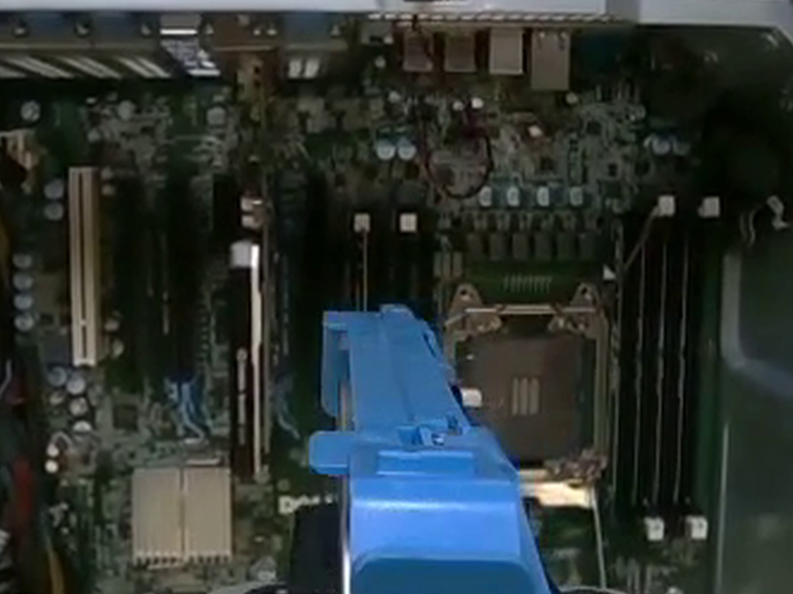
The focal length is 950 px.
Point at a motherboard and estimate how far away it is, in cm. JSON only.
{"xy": [192, 221], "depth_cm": 42.4}
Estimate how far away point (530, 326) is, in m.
0.432
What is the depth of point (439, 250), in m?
0.428
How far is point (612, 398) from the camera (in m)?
0.439
